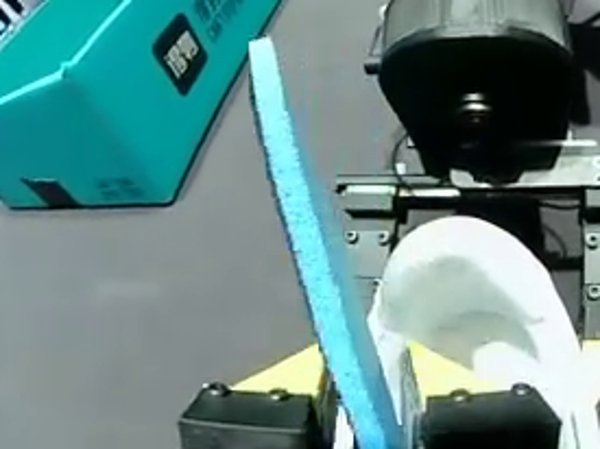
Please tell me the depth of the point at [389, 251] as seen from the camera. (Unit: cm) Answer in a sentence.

It's 19.3cm away.

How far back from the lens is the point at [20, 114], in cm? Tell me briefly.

Looks like 31.1cm.

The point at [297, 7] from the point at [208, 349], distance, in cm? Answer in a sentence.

My estimate is 39.3cm.

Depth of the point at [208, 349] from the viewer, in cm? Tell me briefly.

Roughly 27.6cm.

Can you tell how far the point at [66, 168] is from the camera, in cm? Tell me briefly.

Somewhere near 36.5cm.

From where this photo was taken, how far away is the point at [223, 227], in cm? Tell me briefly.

Depth: 33.1cm.

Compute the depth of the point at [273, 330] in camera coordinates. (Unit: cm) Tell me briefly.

Depth: 26.6cm.

